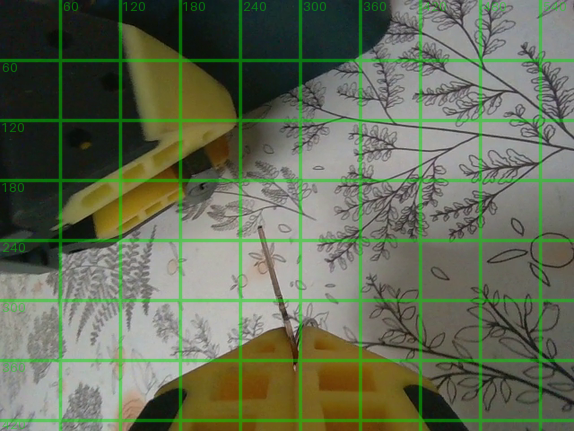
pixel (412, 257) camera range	10.8cm.
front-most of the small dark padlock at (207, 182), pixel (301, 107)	The small dark padlock at (207, 182).
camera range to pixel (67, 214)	9.3cm.
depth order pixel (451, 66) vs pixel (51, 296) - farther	Pixel (51, 296).
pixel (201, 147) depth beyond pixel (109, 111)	2.9cm.
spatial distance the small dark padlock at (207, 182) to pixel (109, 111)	4.4cm.
